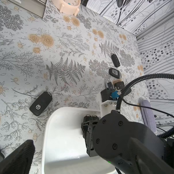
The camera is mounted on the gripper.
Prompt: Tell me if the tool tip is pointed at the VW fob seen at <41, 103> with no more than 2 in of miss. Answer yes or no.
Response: No

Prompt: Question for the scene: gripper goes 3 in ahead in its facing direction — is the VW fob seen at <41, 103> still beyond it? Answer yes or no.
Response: Yes

